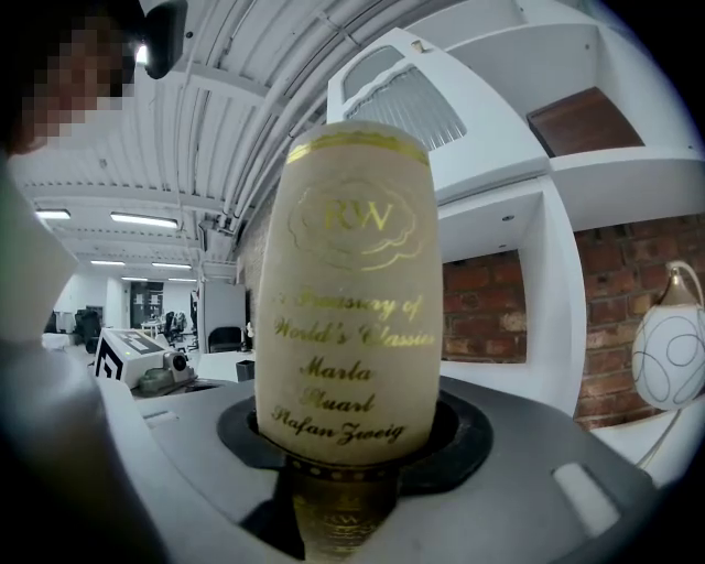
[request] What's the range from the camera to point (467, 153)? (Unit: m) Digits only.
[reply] 0.124
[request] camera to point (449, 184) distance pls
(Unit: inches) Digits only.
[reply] 5.5
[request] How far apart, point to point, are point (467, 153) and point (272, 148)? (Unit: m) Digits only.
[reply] 1.738
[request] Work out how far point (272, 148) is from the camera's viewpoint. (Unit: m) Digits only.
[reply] 1.174
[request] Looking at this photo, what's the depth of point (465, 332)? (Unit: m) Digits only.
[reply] 0.382
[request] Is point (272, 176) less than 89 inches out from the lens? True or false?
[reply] true
